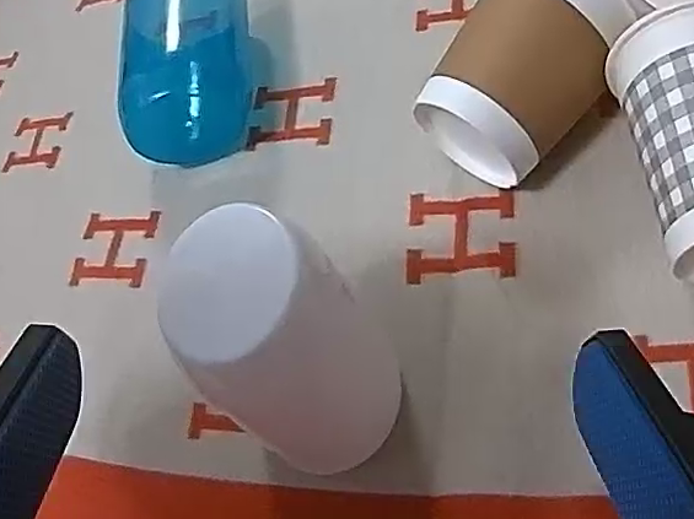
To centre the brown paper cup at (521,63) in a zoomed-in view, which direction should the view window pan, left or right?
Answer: right
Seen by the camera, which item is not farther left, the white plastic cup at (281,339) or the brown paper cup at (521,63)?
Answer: the brown paper cup
